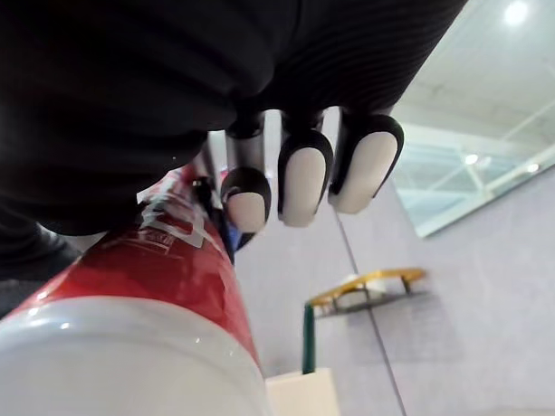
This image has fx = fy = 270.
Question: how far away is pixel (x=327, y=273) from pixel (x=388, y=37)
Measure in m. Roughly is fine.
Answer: They're about 0.84m apart.

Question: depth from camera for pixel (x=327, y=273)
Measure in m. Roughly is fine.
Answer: Roughly 0.86m from the viewpoint.

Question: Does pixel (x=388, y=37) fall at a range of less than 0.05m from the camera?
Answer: no

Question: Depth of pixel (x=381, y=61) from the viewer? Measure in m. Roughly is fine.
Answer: Pixel (x=381, y=61) sits about 0.07m away.

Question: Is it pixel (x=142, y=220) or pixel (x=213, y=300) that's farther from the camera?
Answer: It would be pixel (x=142, y=220).

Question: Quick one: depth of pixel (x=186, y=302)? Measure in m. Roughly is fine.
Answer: About 0.06m.

